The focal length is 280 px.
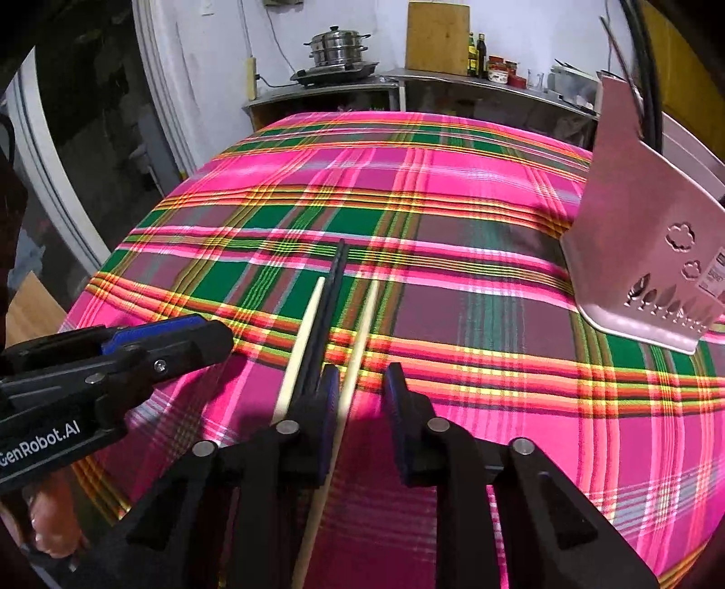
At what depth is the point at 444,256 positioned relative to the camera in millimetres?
172

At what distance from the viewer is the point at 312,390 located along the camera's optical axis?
12.3cm

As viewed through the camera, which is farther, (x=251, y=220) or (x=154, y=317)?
(x=251, y=220)

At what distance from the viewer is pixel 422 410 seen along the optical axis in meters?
0.086

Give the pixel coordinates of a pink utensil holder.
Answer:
[643, 253]

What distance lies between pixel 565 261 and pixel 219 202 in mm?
326

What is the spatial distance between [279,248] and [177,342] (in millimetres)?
118

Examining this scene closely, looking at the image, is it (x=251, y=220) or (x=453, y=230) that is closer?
(x=453, y=230)

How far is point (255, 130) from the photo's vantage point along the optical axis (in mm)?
1137

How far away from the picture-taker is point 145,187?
2047 millimetres

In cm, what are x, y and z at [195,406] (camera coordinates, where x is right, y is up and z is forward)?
(-8.9, -5.5, 12.5)

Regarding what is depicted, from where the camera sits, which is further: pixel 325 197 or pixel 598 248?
pixel 325 197

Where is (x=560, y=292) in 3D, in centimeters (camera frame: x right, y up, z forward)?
(12.7, 0.7, 14.4)

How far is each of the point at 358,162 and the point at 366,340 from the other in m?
0.215

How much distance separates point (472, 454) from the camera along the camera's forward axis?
0.063 m

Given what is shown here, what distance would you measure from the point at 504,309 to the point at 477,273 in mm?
30

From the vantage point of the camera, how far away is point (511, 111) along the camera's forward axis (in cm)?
100.1

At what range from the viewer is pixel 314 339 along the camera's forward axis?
0.142 m
